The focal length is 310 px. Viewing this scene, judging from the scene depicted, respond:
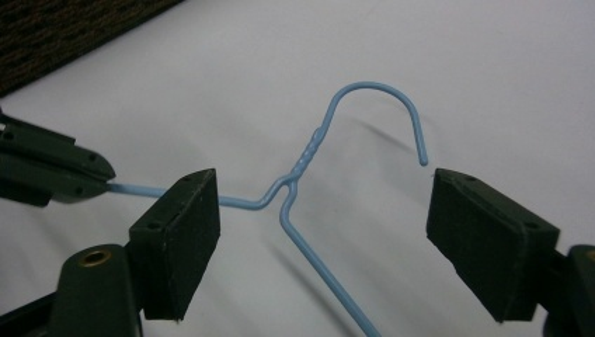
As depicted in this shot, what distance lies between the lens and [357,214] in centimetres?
16.6

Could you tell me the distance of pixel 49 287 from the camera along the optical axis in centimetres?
16.2

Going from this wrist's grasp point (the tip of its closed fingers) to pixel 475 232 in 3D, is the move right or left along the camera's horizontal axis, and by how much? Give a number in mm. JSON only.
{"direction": "right", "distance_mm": 37}

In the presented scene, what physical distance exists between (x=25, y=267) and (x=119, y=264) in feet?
0.541

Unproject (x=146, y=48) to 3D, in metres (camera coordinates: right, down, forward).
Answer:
(-0.140, -0.112, 0.283)

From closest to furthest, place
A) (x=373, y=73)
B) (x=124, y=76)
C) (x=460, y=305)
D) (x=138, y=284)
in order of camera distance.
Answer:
(x=138, y=284) < (x=460, y=305) < (x=373, y=73) < (x=124, y=76)

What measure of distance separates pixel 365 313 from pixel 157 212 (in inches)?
4.27

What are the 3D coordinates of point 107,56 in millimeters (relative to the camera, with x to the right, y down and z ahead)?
(-177, -104, 283)

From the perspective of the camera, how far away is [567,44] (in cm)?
22.1

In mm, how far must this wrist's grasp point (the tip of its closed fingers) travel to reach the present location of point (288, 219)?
60

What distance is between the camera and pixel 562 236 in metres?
0.147

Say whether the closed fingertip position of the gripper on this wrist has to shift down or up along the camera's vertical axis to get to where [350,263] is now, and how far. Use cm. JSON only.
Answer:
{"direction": "down", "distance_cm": 4.1}

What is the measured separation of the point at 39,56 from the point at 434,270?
0.346 meters

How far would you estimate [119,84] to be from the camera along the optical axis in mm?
256

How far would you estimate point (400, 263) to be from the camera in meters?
0.149

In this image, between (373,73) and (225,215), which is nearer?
(225,215)

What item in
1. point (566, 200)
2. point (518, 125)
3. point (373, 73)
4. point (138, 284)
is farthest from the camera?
point (373, 73)

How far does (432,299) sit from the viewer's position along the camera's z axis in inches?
5.43

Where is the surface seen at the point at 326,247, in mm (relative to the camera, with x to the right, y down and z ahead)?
(15, 41, 158)

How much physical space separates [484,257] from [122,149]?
0.221 metres

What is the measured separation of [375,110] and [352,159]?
0.044 meters

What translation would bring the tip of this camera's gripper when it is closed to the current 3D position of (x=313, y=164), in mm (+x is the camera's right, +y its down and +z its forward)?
(1, -8, 75)

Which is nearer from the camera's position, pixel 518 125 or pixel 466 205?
pixel 466 205

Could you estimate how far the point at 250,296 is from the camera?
149 mm

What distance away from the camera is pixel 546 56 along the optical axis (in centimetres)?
21.6

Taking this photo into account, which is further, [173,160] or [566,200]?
[173,160]

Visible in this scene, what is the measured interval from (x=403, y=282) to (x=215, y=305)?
91 millimetres
